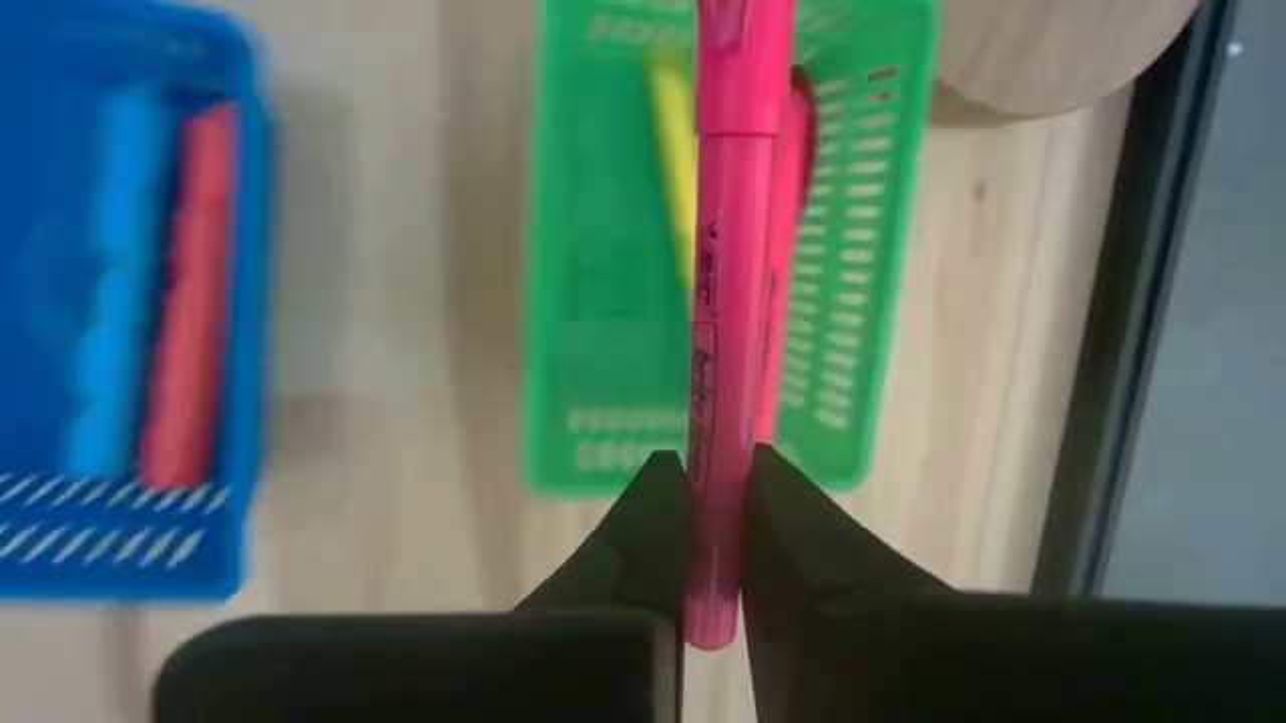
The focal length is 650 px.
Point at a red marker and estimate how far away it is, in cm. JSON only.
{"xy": [181, 432], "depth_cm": 20.5}
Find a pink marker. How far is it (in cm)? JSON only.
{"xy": [738, 219], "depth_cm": 8.1}
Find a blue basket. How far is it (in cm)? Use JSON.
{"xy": [105, 539], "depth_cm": 18.9}
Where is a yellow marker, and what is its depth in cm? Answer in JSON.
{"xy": [672, 83], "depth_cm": 21.5}
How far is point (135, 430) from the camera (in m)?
0.206
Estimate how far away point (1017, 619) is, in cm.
3.5
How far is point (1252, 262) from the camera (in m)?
0.281
